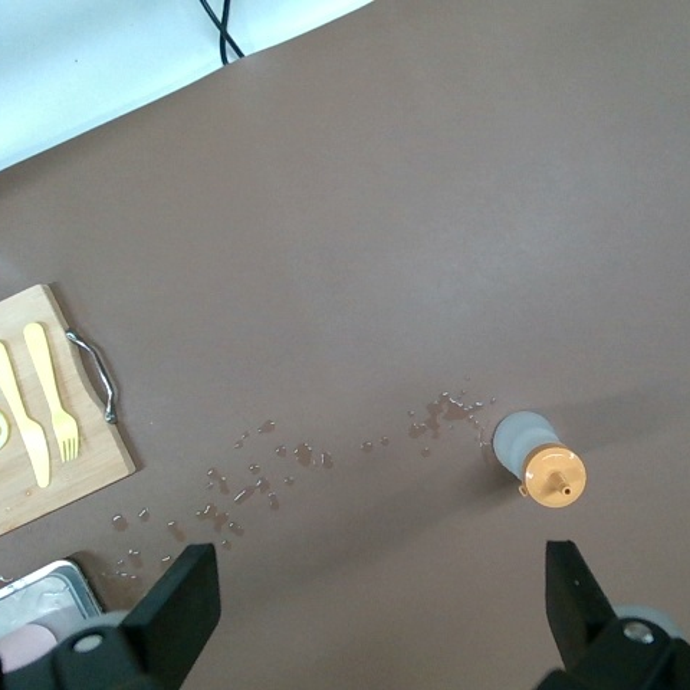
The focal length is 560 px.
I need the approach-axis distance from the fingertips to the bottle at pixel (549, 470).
Looks like 30 cm.
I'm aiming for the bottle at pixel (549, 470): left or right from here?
Right, I think.
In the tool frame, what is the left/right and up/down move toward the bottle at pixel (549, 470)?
It's 12 cm to the right and 8 cm down.
